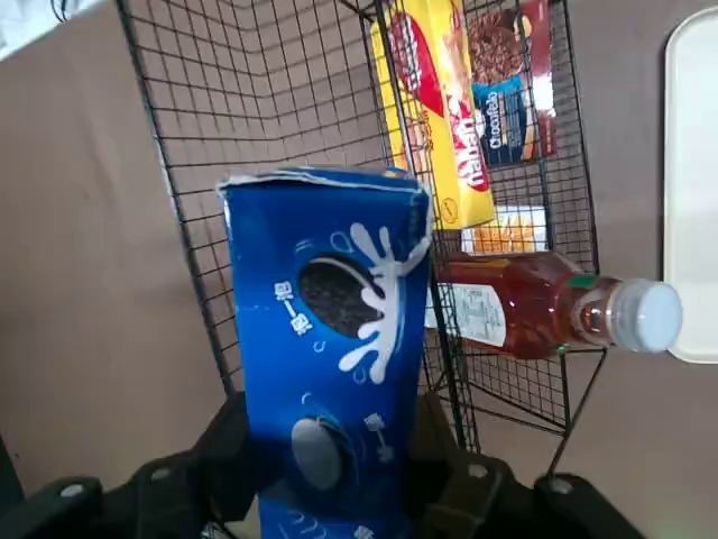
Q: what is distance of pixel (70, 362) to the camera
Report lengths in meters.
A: 1.041 meters.
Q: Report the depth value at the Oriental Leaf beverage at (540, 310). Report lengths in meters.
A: Depth: 0.283 meters.
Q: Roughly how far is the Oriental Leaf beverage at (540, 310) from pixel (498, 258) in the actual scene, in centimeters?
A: Just about 6.0 centimeters.
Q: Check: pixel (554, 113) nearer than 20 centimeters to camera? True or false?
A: false
